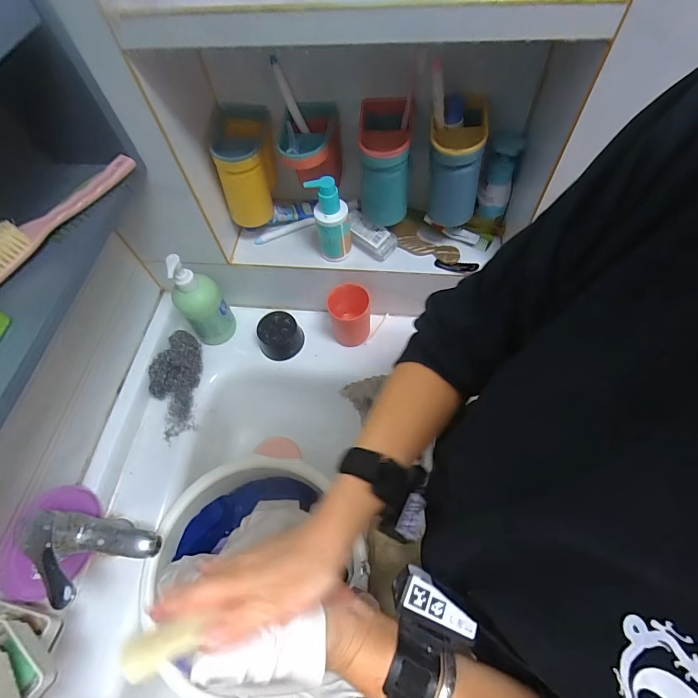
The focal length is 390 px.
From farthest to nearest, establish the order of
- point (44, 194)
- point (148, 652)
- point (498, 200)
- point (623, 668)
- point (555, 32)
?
point (498, 200)
point (44, 194)
point (555, 32)
point (148, 652)
point (623, 668)

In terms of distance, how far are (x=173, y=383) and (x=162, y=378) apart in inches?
0.69

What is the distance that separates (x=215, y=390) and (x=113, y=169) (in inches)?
13.97

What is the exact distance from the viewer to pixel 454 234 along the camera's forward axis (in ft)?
2.00

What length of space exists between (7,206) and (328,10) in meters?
0.44

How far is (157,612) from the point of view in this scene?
314 mm

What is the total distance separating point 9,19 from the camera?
0.34 metres

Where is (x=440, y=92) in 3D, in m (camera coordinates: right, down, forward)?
(0.110, -0.309, 0.465)

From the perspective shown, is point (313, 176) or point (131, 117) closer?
point (131, 117)

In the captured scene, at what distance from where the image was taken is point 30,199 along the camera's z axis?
18.75 inches

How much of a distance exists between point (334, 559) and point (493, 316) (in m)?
0.23

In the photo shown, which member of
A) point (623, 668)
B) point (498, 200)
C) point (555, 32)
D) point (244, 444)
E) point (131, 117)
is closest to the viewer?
point (623, 668)

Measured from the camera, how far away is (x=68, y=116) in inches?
16.23

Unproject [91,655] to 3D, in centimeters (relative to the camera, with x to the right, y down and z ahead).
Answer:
(-32.1, 38.1, 48.0)

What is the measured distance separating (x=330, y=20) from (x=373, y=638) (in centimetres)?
49.8

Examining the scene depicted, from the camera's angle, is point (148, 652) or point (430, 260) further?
point (430, 260)

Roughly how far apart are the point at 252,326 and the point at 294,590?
0.49 meters

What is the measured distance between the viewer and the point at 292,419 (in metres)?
0.71

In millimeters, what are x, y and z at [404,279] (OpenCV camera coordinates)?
(87, -109, 607)

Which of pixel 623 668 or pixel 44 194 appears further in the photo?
pixel 44 194

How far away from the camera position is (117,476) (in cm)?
57.5

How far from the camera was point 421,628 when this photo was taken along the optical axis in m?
0.30

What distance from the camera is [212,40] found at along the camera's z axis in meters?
0.35
